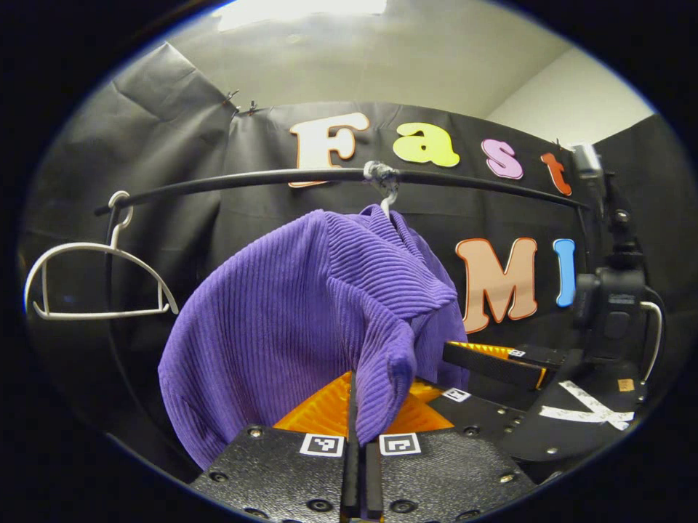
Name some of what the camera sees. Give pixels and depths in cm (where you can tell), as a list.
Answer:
- purple ribbed garment (291, 305): 14.7 cm
- black rod (247, 178): 21.9 cm
- empty white hanger (95, 283)

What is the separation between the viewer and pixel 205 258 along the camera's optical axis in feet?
1.71

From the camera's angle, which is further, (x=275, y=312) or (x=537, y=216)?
(x=537, y=216)

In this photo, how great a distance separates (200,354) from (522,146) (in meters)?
1.21

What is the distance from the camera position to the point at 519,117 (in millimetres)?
1061

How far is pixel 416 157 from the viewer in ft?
2.09

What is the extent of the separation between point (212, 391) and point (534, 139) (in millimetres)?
1407

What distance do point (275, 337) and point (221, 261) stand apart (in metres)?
0.49

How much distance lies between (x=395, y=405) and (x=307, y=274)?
4.14 inches

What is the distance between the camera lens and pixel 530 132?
1.00 meters

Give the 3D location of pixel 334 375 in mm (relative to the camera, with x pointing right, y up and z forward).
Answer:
(-12, -92, 148)

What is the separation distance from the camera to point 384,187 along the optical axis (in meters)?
0.24

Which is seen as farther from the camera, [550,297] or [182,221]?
[550,297]

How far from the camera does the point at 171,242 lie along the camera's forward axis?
0.41m

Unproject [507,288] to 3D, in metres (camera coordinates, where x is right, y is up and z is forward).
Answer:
(0.447, -0.087, 0.542)

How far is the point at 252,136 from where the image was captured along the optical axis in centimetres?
67.2

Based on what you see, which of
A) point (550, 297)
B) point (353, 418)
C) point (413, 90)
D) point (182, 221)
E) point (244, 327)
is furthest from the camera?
point (413, 90)

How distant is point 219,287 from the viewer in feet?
0.43
